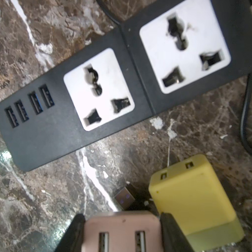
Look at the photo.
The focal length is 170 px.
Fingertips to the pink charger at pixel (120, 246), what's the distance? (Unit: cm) 2.1 centimetres.
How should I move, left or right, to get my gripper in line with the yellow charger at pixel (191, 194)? Right.
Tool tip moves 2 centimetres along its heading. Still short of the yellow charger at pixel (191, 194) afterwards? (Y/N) N.
